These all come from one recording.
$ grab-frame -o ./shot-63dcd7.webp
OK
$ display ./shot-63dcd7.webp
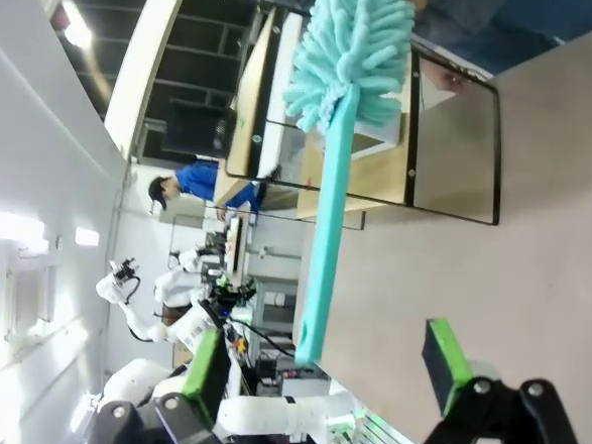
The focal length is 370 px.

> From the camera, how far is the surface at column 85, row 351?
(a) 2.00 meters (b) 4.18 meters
(b) 4.18 meters
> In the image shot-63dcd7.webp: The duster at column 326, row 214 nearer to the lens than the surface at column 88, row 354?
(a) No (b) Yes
(b) Yes
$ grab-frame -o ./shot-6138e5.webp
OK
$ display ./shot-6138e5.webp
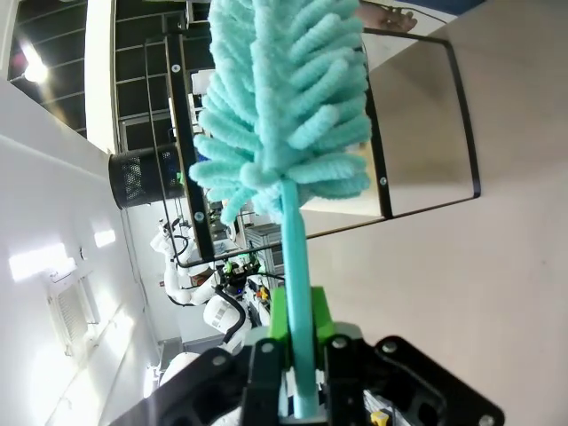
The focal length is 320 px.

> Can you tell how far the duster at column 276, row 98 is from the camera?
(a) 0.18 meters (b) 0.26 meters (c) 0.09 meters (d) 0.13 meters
(d) 0.13 meters
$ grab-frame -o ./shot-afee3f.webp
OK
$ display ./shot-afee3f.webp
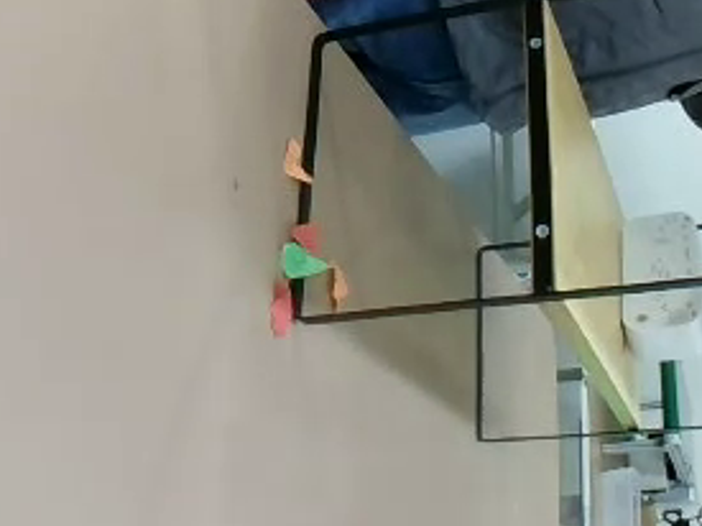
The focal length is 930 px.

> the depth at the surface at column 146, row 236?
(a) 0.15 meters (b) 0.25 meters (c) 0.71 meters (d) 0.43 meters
(d) 0.43 meters
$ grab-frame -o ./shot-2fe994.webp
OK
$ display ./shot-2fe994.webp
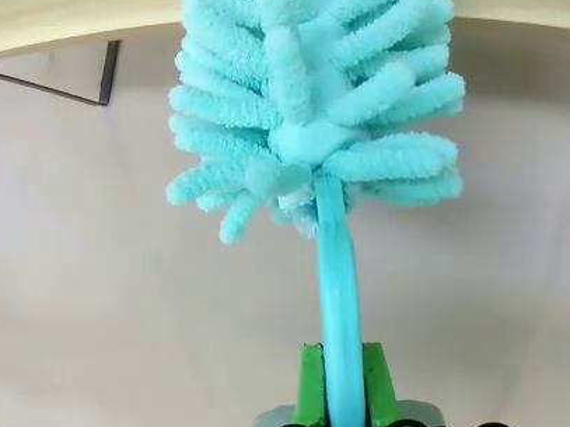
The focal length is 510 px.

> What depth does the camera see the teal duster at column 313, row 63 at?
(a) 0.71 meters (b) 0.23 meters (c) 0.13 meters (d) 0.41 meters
(c) 0.13 meters
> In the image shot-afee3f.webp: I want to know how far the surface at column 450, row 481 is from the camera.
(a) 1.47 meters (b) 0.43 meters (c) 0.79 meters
(c) 0.79 meters
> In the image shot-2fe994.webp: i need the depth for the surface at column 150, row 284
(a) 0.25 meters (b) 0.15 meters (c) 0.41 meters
(c) 0.41 meters
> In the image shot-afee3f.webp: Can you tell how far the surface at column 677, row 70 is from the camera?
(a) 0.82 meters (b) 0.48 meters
(a) 0.82 meters
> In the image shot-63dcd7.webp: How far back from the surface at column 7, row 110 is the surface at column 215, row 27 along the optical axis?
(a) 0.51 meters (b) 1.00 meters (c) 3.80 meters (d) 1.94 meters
(c) 3.80 meters
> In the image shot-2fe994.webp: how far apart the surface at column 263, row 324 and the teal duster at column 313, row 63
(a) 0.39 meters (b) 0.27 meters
(b) 0.27 meters
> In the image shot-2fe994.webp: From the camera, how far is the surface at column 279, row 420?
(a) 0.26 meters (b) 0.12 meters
(b) 0.12 meters
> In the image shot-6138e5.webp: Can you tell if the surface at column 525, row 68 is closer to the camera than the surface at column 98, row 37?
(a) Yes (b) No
(a) Yes
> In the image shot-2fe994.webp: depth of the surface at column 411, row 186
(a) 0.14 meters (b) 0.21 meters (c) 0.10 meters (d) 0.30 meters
(a) 0.14 meters
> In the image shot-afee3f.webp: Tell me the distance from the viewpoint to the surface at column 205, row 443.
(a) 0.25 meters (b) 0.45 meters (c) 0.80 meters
(b) 0.45 meters
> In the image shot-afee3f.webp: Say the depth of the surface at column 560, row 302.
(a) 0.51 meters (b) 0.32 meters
(a) 0.51 meters
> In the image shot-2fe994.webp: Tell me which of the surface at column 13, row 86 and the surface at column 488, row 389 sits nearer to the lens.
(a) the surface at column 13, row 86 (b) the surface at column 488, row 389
(b) the surface at column 488, row 389
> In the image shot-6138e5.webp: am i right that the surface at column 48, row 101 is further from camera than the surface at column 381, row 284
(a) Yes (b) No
(a) Yes
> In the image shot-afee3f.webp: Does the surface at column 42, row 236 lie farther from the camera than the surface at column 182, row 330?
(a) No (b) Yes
(a) No
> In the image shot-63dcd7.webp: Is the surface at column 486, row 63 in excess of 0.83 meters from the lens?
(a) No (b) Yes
(a) No
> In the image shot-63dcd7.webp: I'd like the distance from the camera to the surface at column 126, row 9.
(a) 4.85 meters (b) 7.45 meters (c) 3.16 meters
(a) 4.85 meters
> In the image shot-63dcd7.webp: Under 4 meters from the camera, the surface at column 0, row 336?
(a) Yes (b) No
(a) Yes
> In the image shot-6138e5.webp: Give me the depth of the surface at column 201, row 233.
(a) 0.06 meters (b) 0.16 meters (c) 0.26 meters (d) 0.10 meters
(c) 0.26 meters
